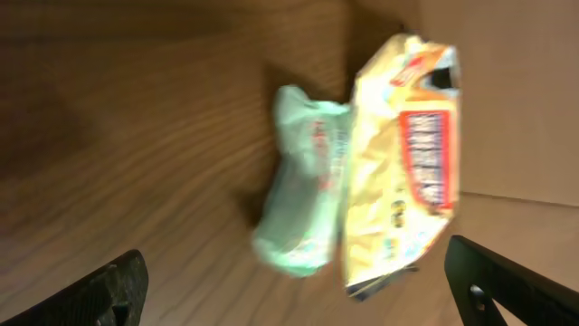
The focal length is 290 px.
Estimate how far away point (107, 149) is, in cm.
13.5
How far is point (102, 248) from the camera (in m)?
0.135
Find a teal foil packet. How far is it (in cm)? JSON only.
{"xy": [296, 232], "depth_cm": 16.4}
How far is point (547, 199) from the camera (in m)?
0.308
